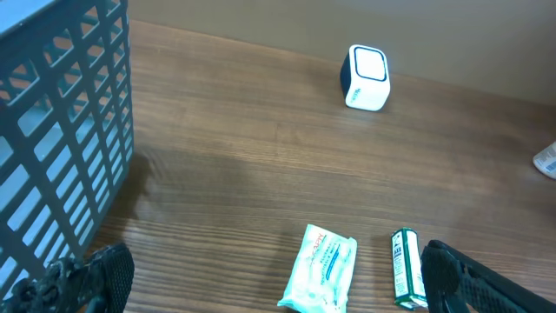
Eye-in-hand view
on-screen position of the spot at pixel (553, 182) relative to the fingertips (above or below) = above
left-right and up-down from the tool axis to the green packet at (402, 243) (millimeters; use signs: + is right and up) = +166, -197
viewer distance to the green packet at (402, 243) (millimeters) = 378
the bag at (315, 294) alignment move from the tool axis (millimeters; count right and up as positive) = +40, -197
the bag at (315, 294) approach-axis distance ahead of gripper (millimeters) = 139
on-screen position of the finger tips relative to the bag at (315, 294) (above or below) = above
